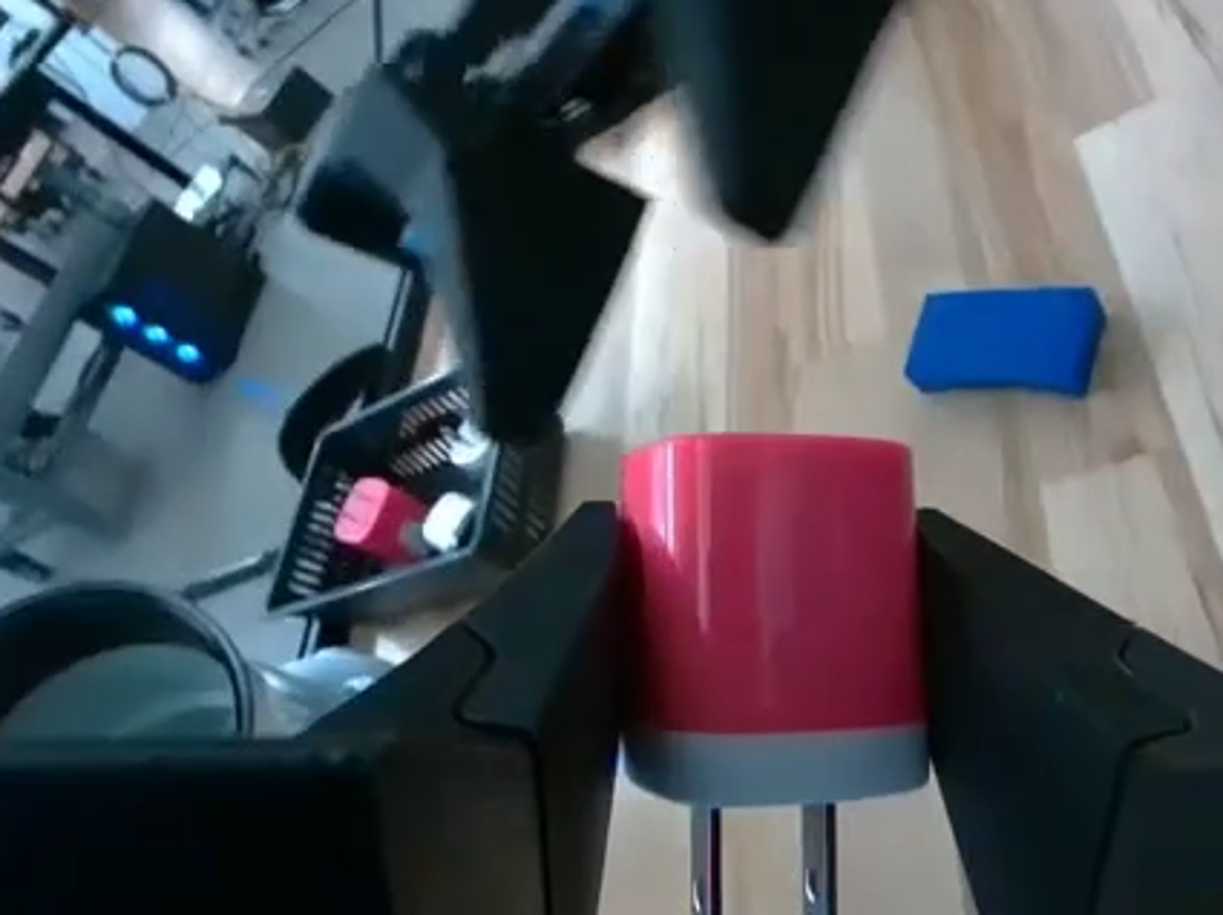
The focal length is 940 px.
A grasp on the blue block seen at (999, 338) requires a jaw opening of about 0.034 m.
